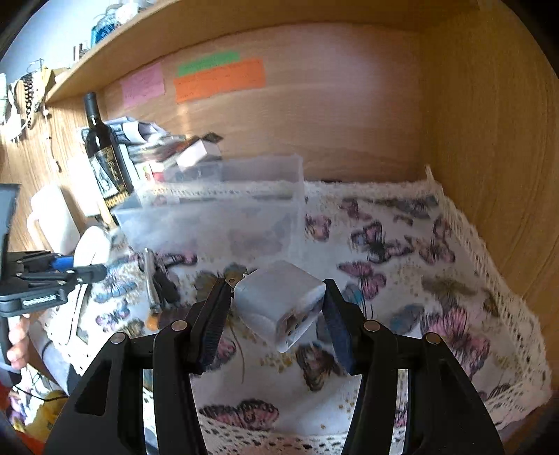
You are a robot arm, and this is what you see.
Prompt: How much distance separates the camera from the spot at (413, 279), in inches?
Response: about 7.5 in

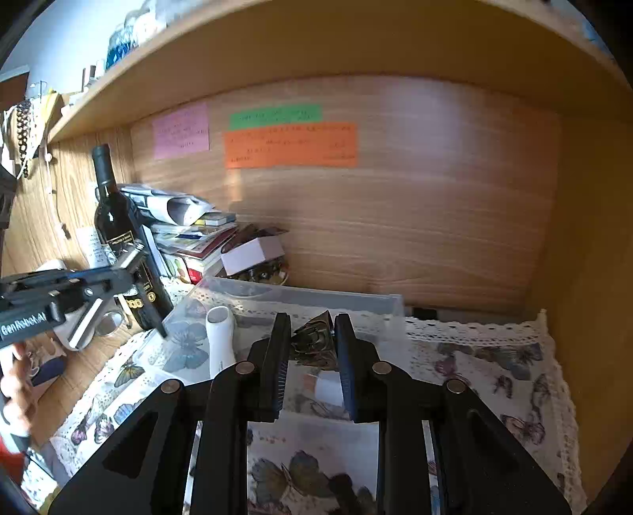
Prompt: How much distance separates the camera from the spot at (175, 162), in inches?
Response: about 14.6 in

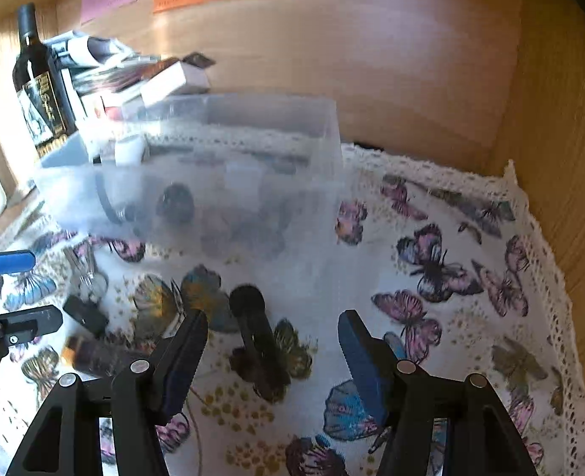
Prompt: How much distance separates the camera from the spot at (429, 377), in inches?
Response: about 2.6 in

